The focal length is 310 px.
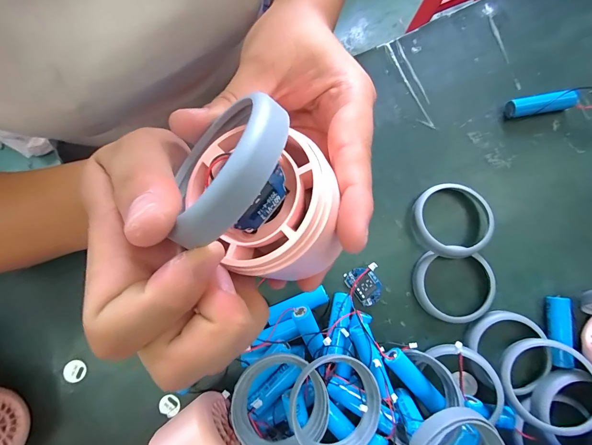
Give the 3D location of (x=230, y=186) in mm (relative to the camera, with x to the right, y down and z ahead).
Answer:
(-18, -10, 84)

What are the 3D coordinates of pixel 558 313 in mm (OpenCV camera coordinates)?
(193, 67, 231)

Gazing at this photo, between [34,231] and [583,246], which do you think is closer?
[34,231]

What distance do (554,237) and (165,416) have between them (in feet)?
1.096

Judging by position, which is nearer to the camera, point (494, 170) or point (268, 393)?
point (268, 393)

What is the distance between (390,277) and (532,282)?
0.109 metres

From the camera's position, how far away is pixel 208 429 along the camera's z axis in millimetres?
198

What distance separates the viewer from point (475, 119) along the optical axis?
26.1 centimetres

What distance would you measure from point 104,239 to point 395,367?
200 mm

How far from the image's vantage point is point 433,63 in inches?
10.66

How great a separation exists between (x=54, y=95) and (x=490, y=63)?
31.5 centimetres

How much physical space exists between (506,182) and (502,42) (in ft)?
0.399

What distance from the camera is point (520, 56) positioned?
269mm

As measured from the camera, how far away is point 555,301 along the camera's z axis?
233 millimetres

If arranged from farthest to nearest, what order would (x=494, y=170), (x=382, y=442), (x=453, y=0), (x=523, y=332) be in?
(x=453, y=0)
(x=494, y=170)
(x=523, y=332)
(x=382, y=442)

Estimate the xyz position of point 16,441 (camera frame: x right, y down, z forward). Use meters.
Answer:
(-0.206, 0.161, 0.231)

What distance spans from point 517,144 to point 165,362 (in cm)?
29.2

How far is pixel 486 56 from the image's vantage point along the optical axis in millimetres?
266

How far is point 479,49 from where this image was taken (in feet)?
0.881

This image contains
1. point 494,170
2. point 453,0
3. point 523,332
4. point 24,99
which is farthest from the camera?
point 453,0

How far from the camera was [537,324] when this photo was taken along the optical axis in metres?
0.232

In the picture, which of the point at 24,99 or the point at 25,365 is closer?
the point at 24,99

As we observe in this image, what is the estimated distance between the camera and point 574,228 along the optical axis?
24.5cm
